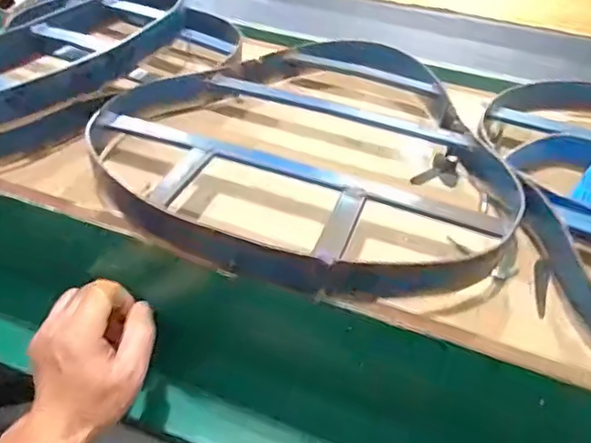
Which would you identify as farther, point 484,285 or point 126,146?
point 126,146

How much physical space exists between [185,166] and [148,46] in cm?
19.7

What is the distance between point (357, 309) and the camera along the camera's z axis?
37.1cm

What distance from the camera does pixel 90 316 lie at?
1.368 ft

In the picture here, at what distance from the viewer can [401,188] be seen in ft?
1.612

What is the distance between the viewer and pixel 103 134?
48.3 cm

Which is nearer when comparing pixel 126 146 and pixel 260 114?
pixel 126 146

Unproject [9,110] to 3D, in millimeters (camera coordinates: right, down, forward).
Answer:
(-235, -91, 460)

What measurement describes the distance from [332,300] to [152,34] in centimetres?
35.0

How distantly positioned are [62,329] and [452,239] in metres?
0.307

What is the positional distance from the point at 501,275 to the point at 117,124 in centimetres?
33.8

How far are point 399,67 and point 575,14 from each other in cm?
170.1

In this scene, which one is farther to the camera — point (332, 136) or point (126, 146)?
point (332, 136)

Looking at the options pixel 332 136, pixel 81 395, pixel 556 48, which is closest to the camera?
pixel 81 395

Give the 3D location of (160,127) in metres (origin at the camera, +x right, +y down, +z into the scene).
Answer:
(-0.121, -0.085, 0.501)

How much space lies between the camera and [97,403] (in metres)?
0.403

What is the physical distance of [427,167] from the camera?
518mm

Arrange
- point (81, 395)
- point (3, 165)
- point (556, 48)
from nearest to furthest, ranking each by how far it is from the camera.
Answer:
1. point (81, 395)
2. point (3, 165)
3. point (556, 48)

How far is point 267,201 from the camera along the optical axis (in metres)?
0.475

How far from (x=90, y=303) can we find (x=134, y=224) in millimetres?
67

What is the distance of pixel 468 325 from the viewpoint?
1.244 ft

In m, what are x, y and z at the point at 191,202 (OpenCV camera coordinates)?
(-0.086, -0.016, 0.462)

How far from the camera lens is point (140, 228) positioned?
16.47 inches
